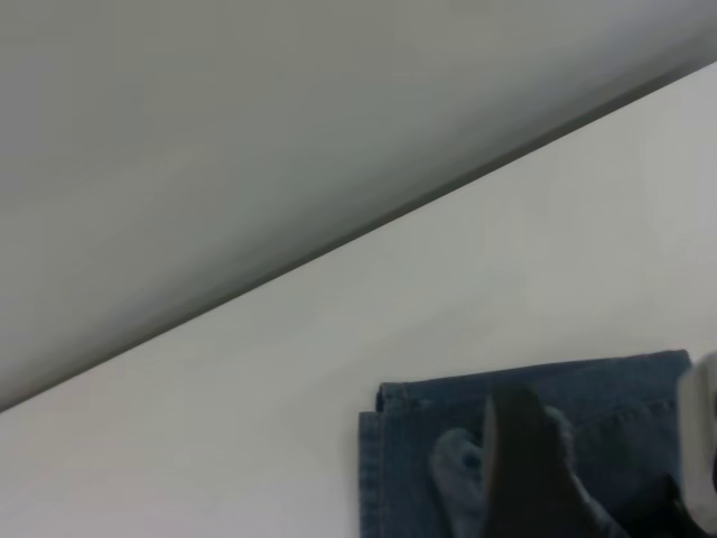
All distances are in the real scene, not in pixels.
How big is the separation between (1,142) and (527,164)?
1.046 feet

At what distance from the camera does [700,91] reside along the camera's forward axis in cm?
49.2

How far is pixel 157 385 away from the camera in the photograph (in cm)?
43.8

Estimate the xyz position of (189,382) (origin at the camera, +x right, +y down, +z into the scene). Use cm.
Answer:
(-11.1, 6.7, 43.4)

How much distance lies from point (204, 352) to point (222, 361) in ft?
0.050

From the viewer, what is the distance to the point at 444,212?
46.2 cm

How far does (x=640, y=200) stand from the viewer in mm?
443

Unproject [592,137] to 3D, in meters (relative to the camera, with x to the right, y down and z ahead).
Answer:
(0.157, -0.097, 0.481)

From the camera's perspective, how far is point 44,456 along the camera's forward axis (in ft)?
1.395

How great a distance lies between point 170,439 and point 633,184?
1.096 ft

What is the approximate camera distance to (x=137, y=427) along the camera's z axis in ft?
1.389

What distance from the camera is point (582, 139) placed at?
481mm

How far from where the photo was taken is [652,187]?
447 millimetres

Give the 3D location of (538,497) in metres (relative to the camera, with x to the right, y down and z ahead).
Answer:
(0.022, 0.028, 0.089)

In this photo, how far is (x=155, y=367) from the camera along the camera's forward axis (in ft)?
1.465
